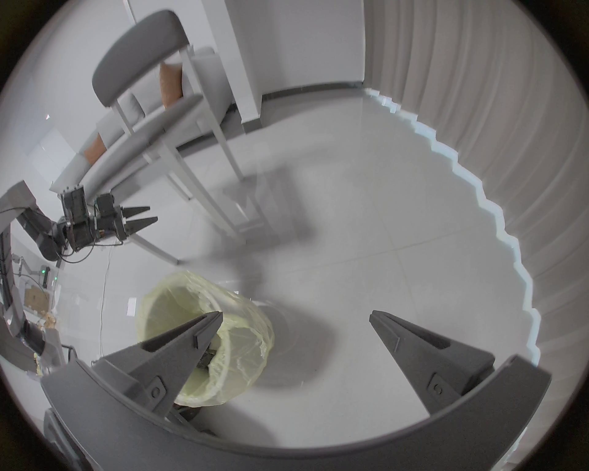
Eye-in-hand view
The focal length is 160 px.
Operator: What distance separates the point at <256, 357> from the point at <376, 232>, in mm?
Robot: 485 mm
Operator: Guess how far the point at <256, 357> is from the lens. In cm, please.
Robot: 23.3 cm
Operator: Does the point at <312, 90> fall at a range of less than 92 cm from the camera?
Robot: No
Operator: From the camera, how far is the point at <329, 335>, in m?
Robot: 0.383 m
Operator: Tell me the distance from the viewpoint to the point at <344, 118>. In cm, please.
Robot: 92.4 cm
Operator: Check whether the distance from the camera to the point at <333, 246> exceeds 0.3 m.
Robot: Yes
